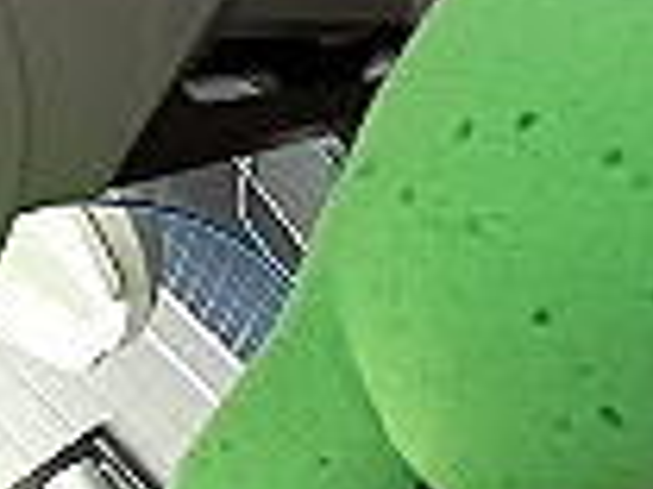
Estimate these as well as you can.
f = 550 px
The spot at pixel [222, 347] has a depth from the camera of 114.5 cm.
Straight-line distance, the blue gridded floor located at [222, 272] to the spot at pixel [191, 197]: 16.4 cm.
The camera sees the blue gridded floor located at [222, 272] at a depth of 111.9 cm.
